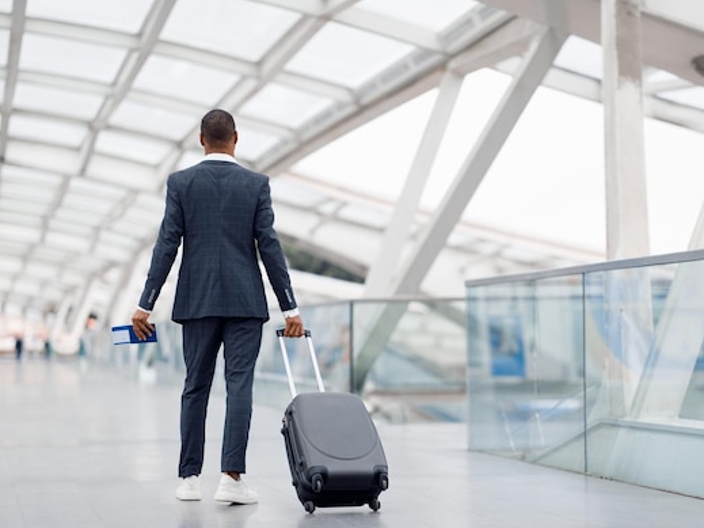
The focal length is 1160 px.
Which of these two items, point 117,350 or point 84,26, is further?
point 117,350

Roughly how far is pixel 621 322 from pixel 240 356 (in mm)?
2642

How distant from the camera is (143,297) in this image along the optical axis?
5673 millimetres

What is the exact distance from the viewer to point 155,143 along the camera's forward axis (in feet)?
78.4

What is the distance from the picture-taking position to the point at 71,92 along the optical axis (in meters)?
20.5

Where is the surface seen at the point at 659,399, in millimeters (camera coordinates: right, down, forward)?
(1746, 769, 6571)

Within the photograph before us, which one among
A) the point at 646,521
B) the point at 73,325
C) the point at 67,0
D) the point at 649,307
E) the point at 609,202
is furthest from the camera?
the point at 73,325

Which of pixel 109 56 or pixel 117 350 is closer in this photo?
pixel 109 56

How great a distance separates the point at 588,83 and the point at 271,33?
15.9 feet

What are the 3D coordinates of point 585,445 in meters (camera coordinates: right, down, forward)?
(1.49, 1.16, 7.40)

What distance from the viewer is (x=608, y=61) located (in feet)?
34.4

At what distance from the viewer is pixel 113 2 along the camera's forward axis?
15.5m

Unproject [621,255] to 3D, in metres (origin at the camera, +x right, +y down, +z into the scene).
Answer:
(2.42, -0.07, 10.39)

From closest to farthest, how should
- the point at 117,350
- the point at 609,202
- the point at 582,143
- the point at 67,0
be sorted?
the point at 609,202 < the point at 67,0 < the point at 582,143 < the point at 117,350

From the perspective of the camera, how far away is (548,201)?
98.0 feet

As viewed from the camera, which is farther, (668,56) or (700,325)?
(668,56)

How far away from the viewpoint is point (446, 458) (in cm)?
846

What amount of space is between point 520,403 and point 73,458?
3167mm

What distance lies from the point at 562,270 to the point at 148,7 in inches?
376

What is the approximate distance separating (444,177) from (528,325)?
2173cm

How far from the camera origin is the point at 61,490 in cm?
620

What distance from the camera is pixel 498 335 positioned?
8.58m

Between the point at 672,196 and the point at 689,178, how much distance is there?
1757mm
